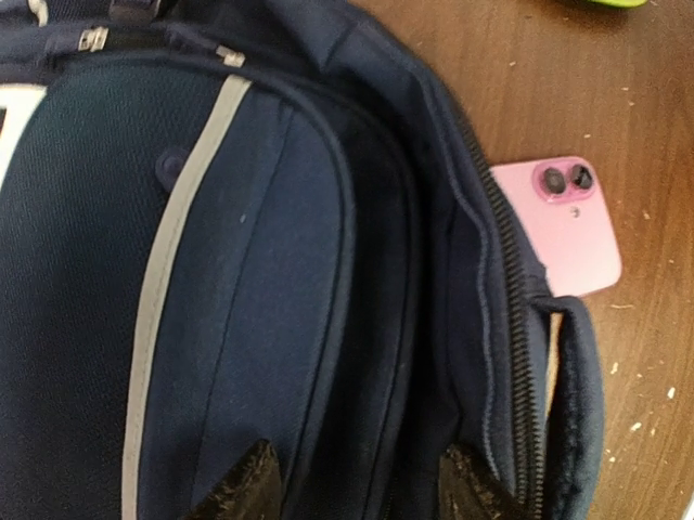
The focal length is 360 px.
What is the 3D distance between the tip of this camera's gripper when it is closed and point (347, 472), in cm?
1.6

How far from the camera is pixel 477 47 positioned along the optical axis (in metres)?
0.178

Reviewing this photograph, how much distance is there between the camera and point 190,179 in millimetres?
105

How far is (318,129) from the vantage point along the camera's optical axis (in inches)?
4.12

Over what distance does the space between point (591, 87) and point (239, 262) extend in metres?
0.223

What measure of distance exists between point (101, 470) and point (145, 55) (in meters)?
0.161

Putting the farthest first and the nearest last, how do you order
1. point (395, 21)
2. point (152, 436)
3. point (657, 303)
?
point (395, 21) > point (657, 303) > point (152, 436)

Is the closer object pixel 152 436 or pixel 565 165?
pixel 152 436

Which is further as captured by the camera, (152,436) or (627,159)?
(627,159)

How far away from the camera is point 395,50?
9.3 cm

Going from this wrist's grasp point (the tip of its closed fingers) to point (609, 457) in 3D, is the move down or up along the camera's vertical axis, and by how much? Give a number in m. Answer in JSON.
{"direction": "down", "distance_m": 0.049}

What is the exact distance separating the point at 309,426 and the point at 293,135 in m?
0.088

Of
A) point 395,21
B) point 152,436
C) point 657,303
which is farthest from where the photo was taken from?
point 395,21

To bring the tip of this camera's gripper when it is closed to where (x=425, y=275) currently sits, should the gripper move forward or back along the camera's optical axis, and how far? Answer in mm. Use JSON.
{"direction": "forward", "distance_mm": 22}

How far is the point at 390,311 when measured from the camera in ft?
0.367

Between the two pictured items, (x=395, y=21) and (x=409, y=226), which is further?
(x=395, y=21)

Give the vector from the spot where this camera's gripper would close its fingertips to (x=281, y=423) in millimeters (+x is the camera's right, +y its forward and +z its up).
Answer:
(-24, 10, 7)

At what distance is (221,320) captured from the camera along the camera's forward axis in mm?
111

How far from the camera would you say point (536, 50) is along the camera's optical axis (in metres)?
0.178

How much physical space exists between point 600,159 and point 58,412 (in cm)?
28.7

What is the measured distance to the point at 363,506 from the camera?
102 millimetres

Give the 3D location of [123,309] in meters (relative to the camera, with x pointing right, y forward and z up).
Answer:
(-0.081, 0.109, -0.013)

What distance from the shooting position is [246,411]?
0.346 ft

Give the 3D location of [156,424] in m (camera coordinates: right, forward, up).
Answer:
(-0.068, 0.105, -0.052)

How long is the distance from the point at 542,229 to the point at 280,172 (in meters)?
0.123

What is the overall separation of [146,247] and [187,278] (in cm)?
1.9

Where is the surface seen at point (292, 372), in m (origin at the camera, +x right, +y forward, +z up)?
(-0.019, 0.105, -0.030)
